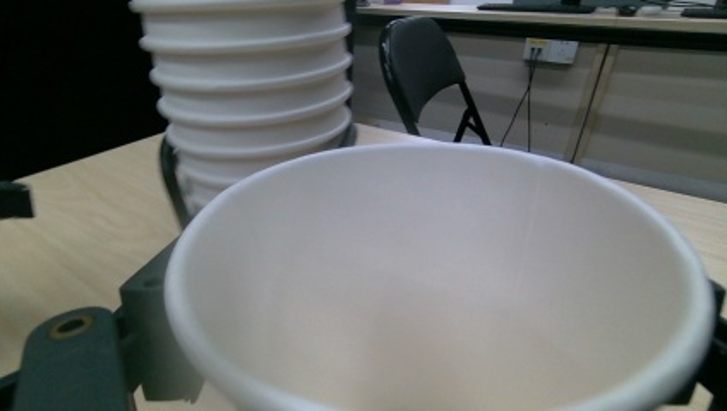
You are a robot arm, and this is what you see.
**Question:** Could you estimate how far point (372,163) is from the camera?
**Answer:** ~10.2cm

**Question:** Say the depth of point (714,199).
**Answer:** ~127.7cm

**Question:** Of point (650,148) and point (532,353), which lies nearer to the camera?
**Answer:** Point (532,353)

**Question:** Checking: how far is point (448,298) from my camera right now?
**Answer:** ~10.5cm

**Question:** Work out which of point (43,190) and point (527,139) is closer to the camera.
**Answer:** Point (43,190)

